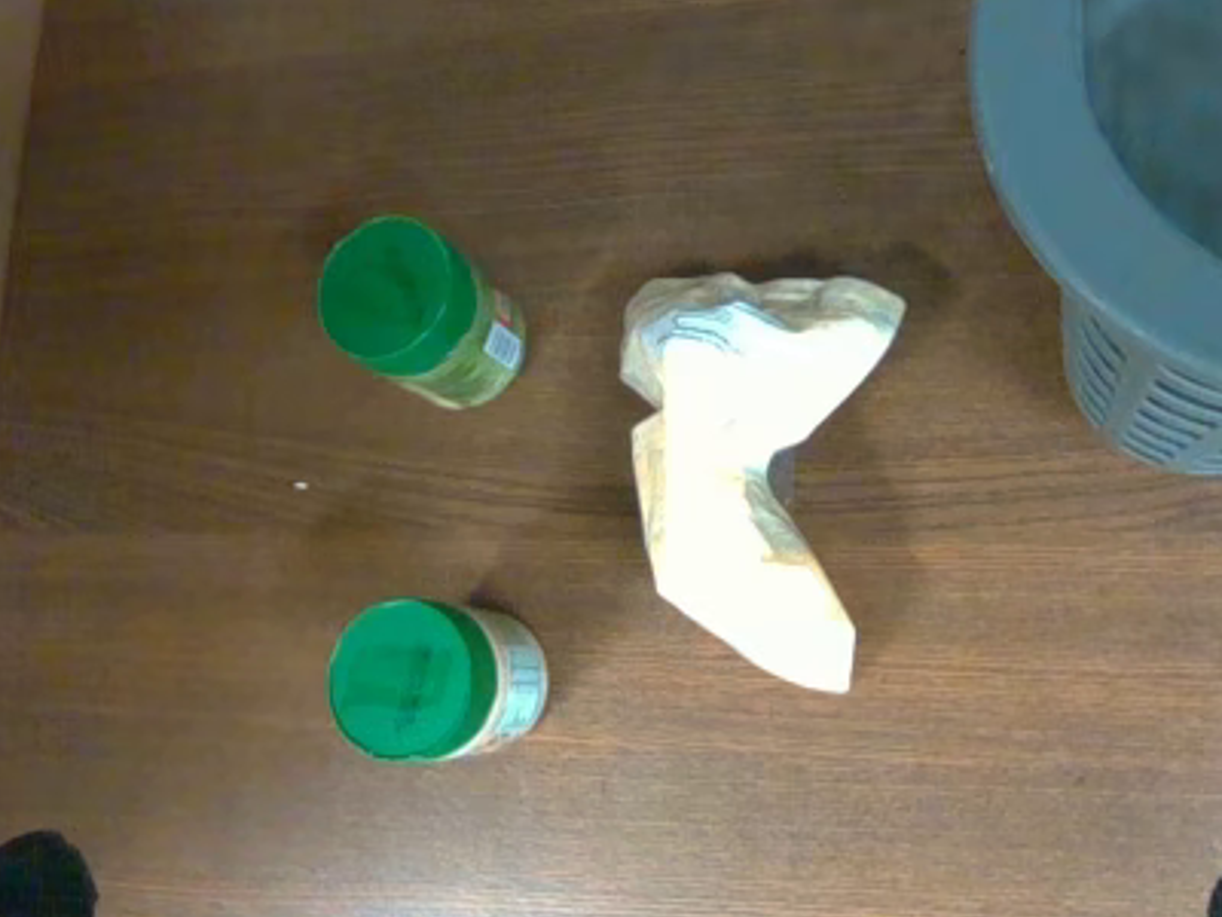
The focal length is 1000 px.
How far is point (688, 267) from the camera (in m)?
0.49
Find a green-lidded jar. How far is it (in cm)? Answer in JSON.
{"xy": [420, 319], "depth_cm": 42.5}
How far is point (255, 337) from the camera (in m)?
0.54
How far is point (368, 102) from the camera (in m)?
0.55
